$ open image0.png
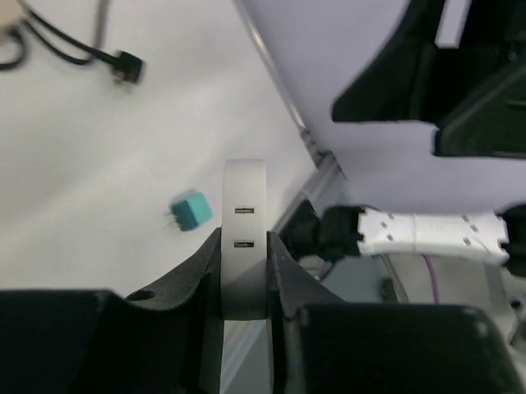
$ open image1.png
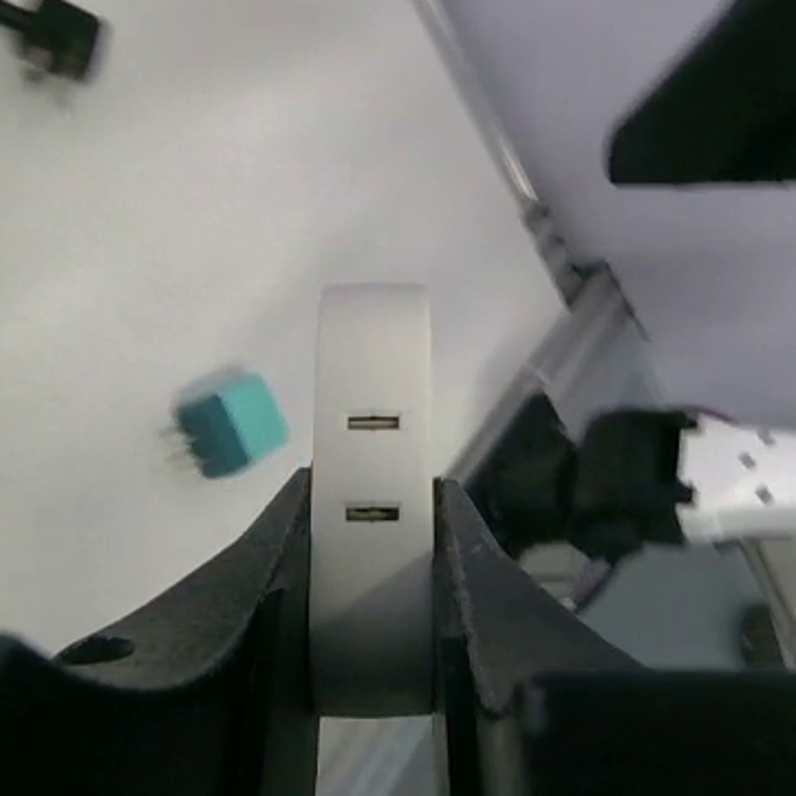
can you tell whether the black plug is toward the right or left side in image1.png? Left
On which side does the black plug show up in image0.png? Left
